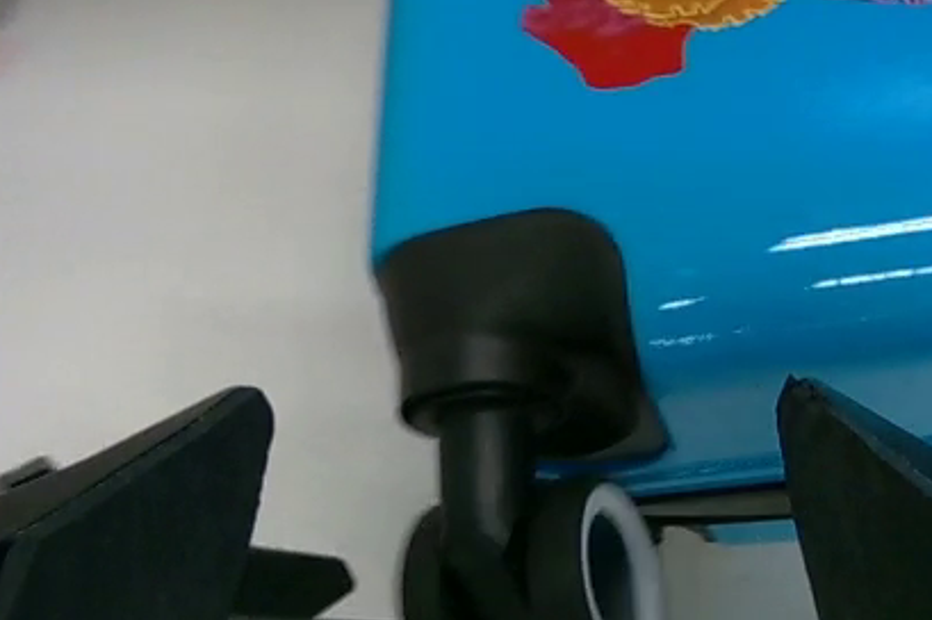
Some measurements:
what is distance of the blue shell located at (848, 188) to the camera
[cm]
It's roughly 19.9cm from the lens.
In image terms, is the blue shell located at (848, 188) left of the end effector? Write 1 for yes and 0 for no.
0
Please report the left/right offset of the corner caster located at (561, 609) from the gripper. [cm]
Close to 0.7cm to the right.
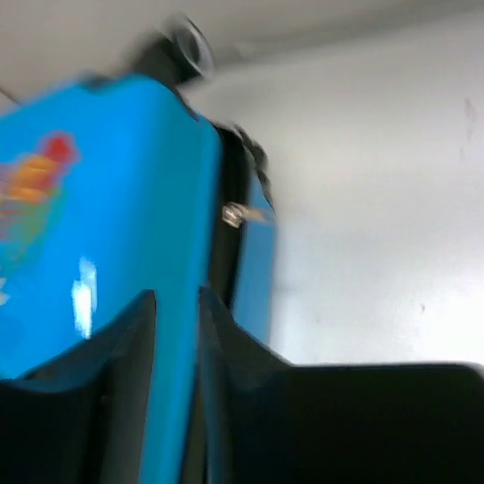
what is distance of the luggage located at (69, 202) to the camera
[cm]
It's roughly 26.1cm from the lens.
In image terms, is the luggage located at (69, 202) left of the end effector? Write 1 for yes and 0 for no.
1
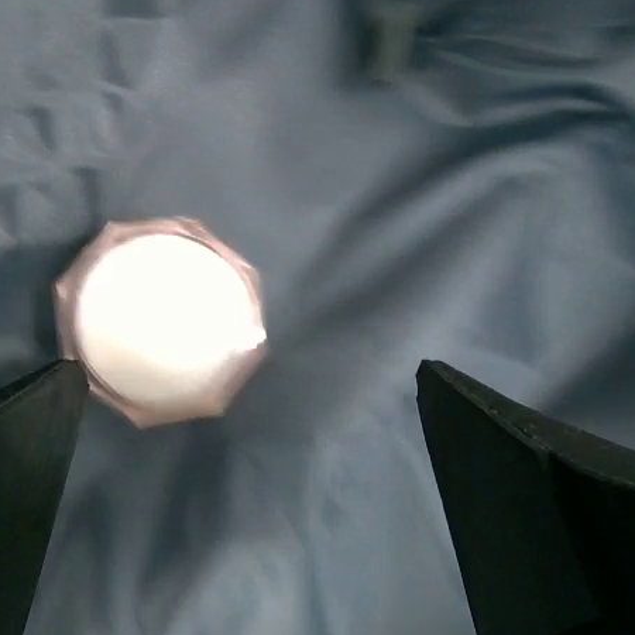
what is distance of the small white octagonal jar located at (162, 322) to the camera
[cm]
It's roughly 16.8cm from the lens.
In image terms, is the small white octagonal jar located at (162, 322) left of the end effector? Write 1 for yes and 0 for no.
1
